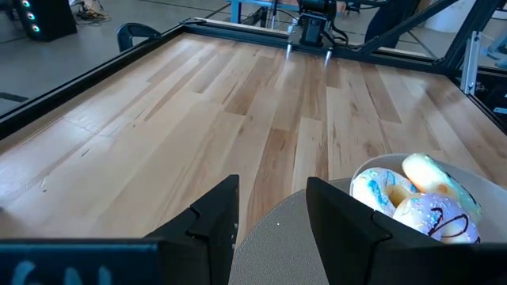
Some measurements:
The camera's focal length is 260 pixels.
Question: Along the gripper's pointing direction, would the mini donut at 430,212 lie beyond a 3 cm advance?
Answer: yes

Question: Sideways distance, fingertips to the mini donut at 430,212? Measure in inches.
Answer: Just about 4.9 in to the right.

